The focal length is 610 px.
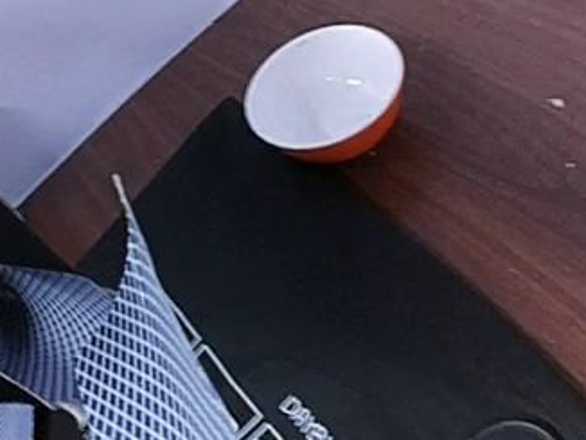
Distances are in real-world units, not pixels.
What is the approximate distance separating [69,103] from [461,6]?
423 millimetres

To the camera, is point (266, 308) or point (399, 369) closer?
point (399, 369)

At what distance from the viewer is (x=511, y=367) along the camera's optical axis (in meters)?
0.32

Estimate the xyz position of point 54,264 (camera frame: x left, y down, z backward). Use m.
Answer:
(0.085, 0.016, -0.207)

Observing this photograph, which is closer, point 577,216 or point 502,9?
point 577,216

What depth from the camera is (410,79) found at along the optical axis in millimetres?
470

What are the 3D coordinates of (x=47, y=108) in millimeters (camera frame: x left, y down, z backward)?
(267, -124, -627)

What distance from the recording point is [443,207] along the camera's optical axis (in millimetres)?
401

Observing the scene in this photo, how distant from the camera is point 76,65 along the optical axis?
0.62 meters

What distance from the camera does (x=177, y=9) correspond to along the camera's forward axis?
659 mm

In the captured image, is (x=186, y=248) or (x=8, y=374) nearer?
(x=8, y=374)

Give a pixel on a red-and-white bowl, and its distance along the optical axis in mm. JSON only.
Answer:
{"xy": [326, 90], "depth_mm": 469}

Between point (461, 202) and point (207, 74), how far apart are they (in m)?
0.29

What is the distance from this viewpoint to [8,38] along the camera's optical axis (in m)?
0.56

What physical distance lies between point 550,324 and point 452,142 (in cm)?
15.1

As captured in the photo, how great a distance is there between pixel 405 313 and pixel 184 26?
0.46 metres

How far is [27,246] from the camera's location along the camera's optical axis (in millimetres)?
201

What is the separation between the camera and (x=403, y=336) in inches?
14.17
